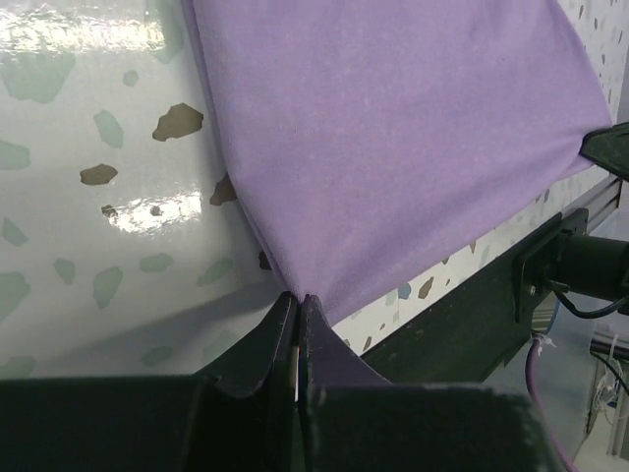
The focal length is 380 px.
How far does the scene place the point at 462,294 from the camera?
0.982 feet

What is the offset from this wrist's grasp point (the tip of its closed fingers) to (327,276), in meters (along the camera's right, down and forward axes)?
(0.011, -0.009, 0.010)

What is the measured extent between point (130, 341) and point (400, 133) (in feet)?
0.489

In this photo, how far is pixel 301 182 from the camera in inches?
6.21

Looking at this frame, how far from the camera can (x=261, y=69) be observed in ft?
0.468

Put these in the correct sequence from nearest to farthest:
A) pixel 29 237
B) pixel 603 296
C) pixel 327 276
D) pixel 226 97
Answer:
pixel 29 237, pixel 226 97, pixel 327 276, pixel 603 296

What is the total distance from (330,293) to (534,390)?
0.387 m

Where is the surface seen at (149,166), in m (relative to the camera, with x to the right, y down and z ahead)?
(-0.058, -0.024, 0.128)

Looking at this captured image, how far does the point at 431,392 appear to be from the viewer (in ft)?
0.107

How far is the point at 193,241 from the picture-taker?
0.144 meters

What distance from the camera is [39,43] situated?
0.103 meters

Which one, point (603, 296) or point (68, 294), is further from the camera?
point (603, 296)

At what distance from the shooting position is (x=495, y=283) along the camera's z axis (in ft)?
1.110

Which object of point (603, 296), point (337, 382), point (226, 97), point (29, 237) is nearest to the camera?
point (337, 382)

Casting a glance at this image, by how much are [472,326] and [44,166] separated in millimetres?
308

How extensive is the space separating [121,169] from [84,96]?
23 millimetres

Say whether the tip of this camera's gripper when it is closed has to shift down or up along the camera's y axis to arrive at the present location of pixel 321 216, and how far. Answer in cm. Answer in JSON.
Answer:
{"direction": "up", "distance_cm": 3.4}

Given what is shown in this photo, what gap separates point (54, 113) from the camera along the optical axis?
0.355 ft

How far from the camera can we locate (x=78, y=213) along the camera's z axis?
117mm

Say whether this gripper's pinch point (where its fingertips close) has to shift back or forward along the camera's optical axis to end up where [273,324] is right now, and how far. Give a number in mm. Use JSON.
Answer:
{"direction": "back", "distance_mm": 40}

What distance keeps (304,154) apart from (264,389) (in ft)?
0.368

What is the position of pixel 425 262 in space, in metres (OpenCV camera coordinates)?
(0.052, 0.011, 0.192)

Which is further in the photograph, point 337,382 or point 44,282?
point 44,282

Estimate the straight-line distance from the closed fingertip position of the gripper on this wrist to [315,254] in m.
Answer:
0.021

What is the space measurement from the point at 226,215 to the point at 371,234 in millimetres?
65

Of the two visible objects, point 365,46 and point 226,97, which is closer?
point 226,97

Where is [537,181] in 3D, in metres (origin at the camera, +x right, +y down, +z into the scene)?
(0.135, -0.036, 0.237)
